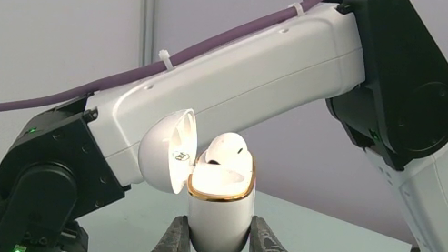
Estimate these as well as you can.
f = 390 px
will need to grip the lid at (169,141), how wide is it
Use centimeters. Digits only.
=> 1.9
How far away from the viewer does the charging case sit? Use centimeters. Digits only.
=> 12.5
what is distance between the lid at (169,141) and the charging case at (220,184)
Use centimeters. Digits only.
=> 2.1
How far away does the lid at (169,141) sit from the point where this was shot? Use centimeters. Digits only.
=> 12.2
